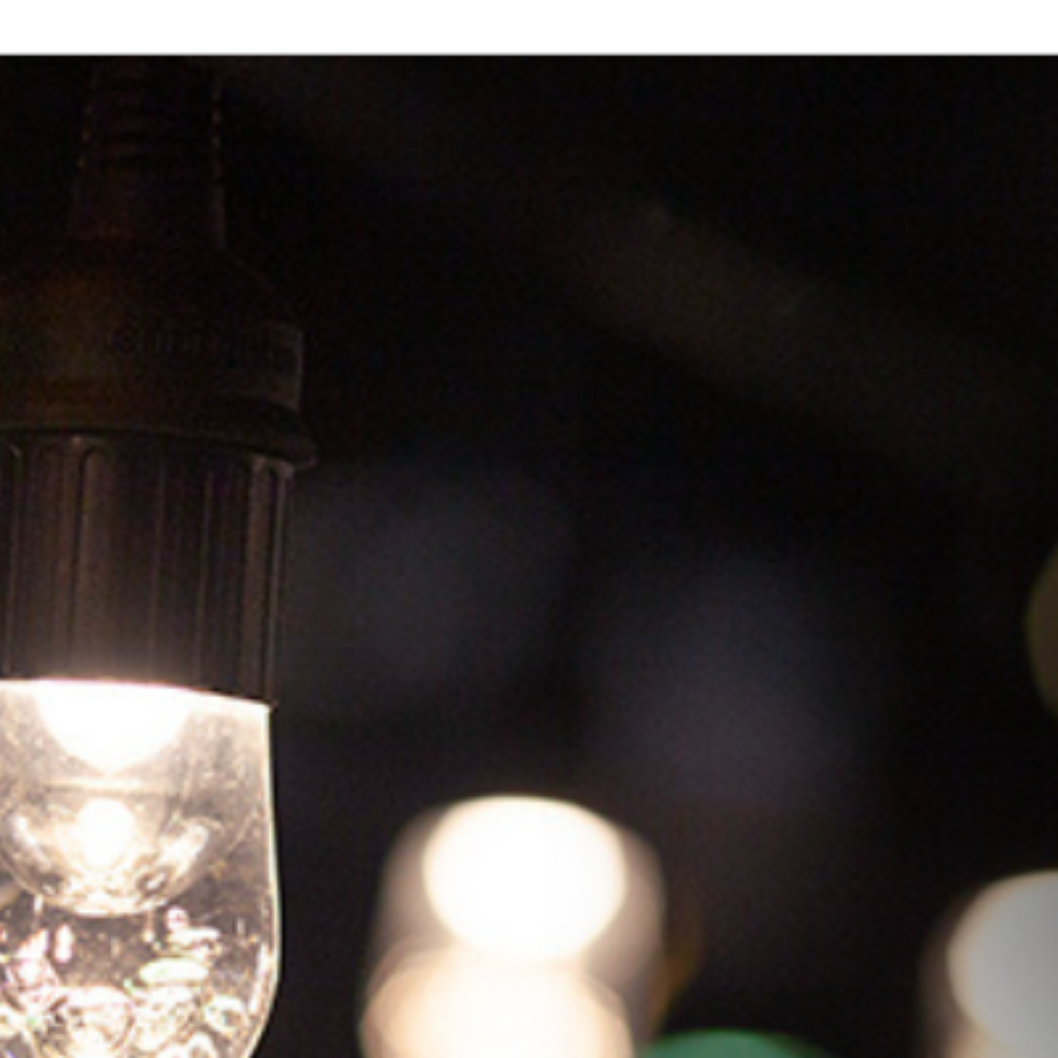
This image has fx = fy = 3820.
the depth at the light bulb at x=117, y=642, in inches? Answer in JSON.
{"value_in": 16.6}
